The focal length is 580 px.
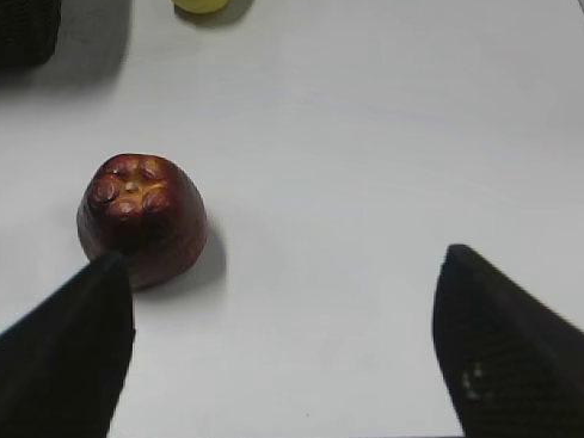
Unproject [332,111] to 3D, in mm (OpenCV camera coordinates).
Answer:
(29, -77, 417)

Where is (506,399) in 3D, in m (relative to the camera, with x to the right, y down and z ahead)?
(0.032, 0.027, 0.091)

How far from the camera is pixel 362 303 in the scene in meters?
0.34

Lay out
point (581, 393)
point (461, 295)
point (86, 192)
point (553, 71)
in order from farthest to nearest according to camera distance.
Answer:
point (553, 71), point (86, 192), point (461, 295), point (581, 393)

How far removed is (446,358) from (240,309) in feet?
0.76

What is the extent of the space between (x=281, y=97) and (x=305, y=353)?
0.19 m

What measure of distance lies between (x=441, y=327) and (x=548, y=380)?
43 millimetres

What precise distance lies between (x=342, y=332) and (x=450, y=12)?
290 millimetres

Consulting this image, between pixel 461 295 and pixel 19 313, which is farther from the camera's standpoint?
pixel 19 313

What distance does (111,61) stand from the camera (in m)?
0.44

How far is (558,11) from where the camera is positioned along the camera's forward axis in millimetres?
473

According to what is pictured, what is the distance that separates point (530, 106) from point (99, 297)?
390 millimetres

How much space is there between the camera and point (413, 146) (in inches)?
15.81

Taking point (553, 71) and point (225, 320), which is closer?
point (225, 320)

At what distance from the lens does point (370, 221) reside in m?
0.37

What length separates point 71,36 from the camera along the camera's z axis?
454mm

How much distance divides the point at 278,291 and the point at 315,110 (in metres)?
0.14

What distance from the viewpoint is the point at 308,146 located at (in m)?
0.40

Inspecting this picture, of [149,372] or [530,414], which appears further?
[149,372]

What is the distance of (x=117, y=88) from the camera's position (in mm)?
428

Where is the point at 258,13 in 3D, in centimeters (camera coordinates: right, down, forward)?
(-2.7, -16.8, 47.1)

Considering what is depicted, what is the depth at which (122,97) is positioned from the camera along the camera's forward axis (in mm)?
424

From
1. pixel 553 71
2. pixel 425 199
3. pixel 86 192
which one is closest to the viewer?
pixel 86 192
